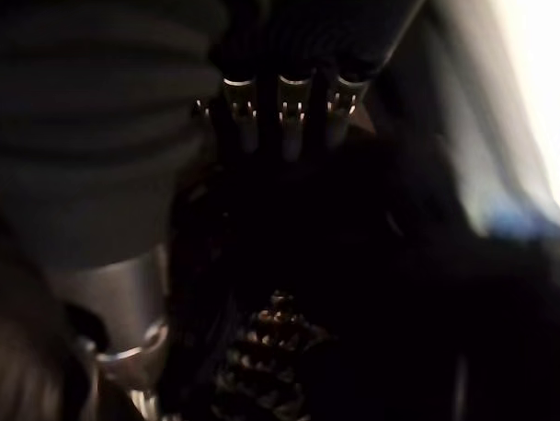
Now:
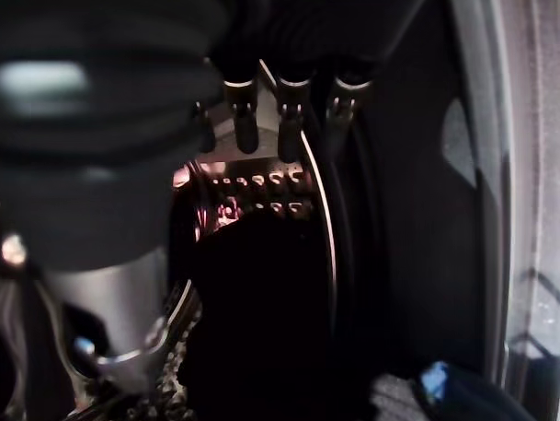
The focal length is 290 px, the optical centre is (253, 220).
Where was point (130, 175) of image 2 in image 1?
on the gripper
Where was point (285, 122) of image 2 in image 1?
on the gripper
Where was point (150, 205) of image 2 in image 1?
on the gripper
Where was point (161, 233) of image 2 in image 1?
on the gripper
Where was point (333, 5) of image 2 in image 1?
on the gripper
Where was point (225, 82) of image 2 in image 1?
on the gripper
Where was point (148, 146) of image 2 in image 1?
on the gripper
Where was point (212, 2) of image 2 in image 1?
on the gripper
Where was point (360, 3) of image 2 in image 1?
on the gripper
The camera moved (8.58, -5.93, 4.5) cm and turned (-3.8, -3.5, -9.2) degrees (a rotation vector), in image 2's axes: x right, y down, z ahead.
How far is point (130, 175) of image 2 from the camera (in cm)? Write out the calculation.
Same point in image 1: it moves with the camera, so can't triangulate
Depth by eye ≈ 6.0 cm
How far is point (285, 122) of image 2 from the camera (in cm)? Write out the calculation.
Same point in image 1: it moves with the camera, so can't triangulate
Depth by eye ≈ 13.1 cm
